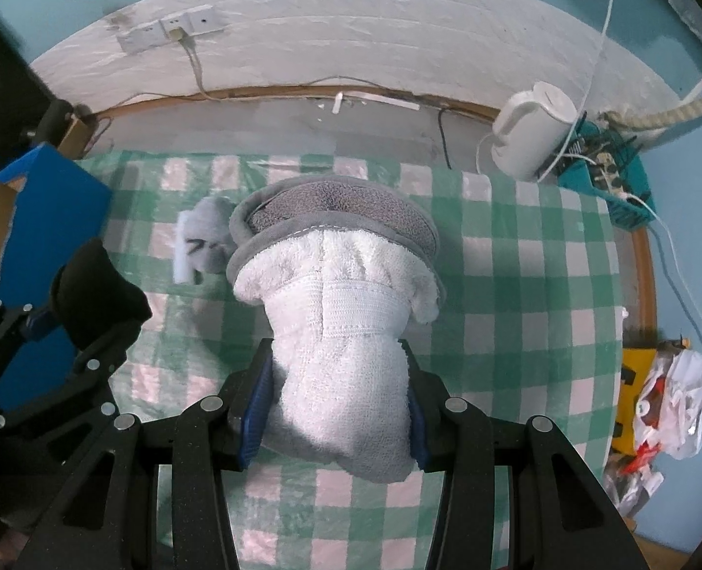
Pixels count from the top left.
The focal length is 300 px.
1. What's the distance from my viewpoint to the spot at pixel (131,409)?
211 mm or so.
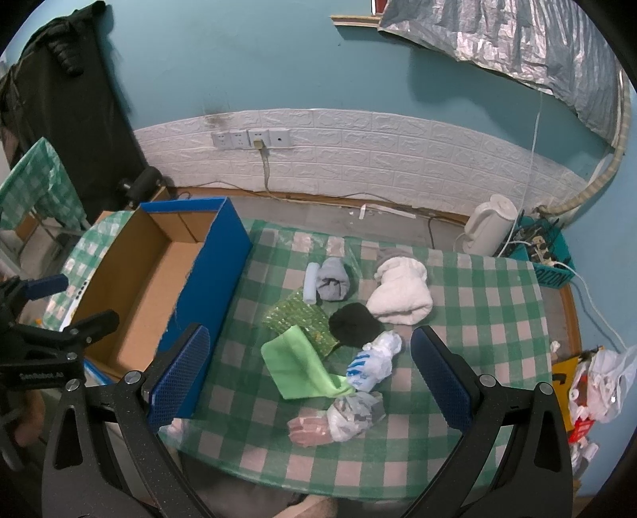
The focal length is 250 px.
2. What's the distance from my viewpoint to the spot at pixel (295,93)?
668 mm or so.
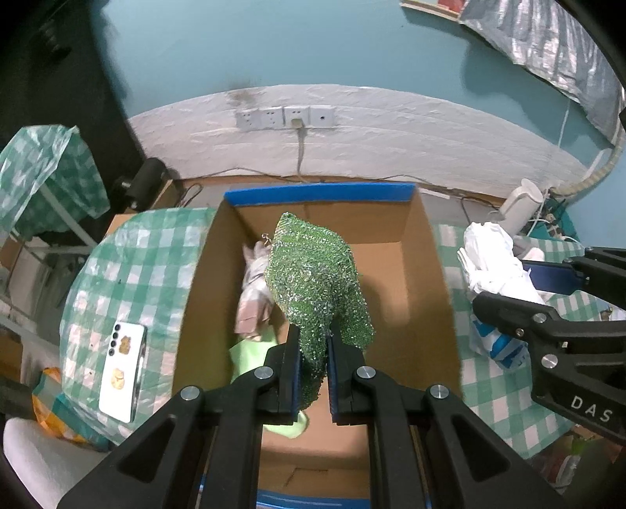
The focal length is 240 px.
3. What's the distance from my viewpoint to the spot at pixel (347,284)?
124 mm or so.
